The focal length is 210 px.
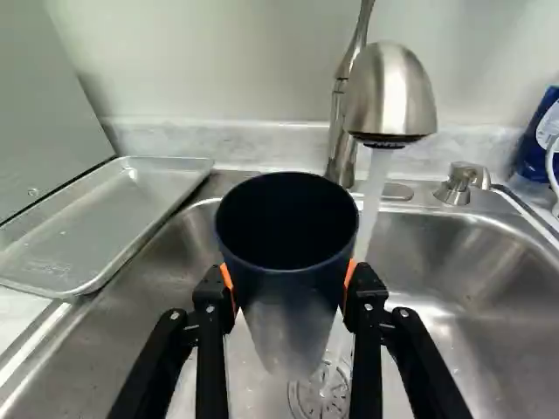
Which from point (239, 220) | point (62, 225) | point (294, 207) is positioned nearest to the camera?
point (239, 220)

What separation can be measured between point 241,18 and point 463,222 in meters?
0.481

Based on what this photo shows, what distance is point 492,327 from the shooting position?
31.6 cm

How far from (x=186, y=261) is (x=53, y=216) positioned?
0.231 meters

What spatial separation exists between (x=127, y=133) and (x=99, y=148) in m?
0.068

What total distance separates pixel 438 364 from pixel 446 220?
307mm

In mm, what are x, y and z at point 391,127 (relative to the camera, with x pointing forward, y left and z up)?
(107, -54, 47)

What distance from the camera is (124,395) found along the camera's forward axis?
0.265 feet

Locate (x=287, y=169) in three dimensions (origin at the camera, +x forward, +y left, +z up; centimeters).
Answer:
(45.5, 0.0, 10.4)

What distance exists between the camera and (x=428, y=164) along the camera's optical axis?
0.407 meters

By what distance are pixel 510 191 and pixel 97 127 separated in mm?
798

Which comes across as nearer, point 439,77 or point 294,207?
point 294,207

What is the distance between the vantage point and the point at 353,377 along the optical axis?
89 millimetres

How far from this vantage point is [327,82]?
1.225 feet

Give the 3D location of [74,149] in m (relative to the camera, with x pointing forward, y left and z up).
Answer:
(0.371, 0.390, 0.125)

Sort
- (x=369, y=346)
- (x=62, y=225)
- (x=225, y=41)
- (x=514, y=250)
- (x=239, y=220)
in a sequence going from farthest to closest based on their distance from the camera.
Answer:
(x=225, y=41), (x=62, y=225), (x=514, y=250), (x=239, y=220), (x=369, y=346)

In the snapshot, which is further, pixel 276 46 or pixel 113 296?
pixel 276 46

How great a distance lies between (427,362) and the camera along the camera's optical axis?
92 mm

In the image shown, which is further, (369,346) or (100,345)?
(100,345)

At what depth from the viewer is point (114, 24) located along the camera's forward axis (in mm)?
357

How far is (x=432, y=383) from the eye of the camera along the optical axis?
0.084 metres

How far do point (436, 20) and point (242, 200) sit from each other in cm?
41.7

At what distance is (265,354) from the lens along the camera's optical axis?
0.149m
